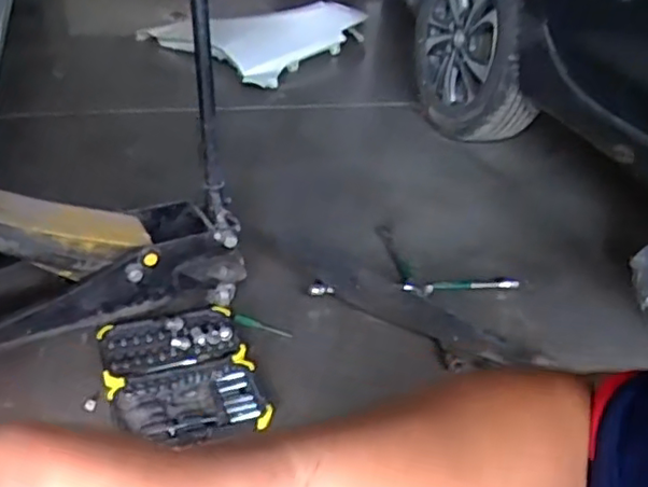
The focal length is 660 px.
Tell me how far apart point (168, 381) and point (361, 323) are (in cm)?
42.7

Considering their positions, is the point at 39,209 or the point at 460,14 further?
the point at 460,14

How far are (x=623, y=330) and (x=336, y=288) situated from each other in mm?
653

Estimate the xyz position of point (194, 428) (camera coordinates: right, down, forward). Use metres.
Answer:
(-0.215, 0.306, 1.104)

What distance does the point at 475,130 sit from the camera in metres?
2.159

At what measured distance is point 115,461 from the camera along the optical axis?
0.635 feet

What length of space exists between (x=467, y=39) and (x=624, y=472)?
1.976 metres

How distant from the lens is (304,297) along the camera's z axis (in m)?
1.465

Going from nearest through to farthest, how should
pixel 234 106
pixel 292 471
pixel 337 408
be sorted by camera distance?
pixel 292 471 → pixel 337 408 → pixel 234 106

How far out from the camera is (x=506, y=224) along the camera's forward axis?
1764mm

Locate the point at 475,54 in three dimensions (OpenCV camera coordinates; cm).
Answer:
(47.8, -59.8, 210.4)

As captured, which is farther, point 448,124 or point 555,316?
point 448,124

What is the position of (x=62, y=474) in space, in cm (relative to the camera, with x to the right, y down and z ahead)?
(-7.2, 6.4, 18.3)

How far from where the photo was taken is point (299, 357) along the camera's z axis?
1.359 metres

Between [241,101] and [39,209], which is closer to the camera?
[39,209]

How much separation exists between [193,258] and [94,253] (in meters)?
0.192

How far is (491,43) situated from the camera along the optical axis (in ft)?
6.684

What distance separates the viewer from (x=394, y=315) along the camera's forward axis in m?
1.398

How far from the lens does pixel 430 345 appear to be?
1.352 metres

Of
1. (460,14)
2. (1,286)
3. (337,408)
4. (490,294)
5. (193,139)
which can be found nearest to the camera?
(337,408)

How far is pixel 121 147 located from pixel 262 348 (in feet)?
2.878

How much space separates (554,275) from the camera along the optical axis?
1.649 meters

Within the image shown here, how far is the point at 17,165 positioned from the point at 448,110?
135.5cm
